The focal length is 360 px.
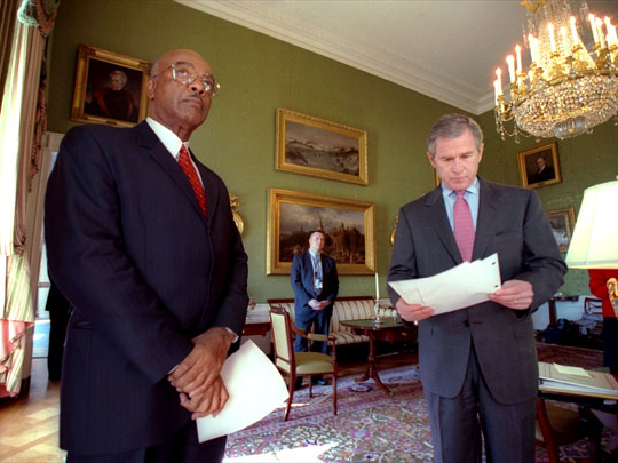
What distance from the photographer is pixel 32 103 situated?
12.8 ft

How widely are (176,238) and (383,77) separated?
7701 mm

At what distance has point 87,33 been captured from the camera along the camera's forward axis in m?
4.94

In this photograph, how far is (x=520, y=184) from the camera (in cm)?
766

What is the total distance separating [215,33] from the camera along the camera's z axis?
19.1 ft

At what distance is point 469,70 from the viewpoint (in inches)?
309

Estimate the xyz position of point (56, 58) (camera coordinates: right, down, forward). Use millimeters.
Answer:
(-3308, -2269, 4738)

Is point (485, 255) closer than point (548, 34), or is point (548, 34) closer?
point (485, 255)

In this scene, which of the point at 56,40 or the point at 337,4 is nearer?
the point at 56,40

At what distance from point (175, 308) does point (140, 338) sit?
150 millimetres

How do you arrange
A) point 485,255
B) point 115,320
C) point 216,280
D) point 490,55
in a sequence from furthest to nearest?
point 490,55 > point 485,255 > point 216,280 > point 115,320

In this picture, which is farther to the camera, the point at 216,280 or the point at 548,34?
the point at 548,34

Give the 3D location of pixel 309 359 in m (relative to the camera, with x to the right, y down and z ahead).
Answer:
(0.01, 1.37, 3.79)

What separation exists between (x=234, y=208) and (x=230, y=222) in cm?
447

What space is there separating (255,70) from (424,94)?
4.19m

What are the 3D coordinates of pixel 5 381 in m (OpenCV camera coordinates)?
(-2.91, 1.44, 3.47)

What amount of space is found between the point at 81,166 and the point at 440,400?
4.47 feet

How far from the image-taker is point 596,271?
2.31 metres

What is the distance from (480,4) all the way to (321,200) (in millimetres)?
4247

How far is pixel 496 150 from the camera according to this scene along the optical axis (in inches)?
326

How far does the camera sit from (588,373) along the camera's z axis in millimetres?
1567

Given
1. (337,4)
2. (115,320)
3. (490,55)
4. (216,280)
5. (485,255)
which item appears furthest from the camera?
(490,55)

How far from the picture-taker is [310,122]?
6489 millimetres
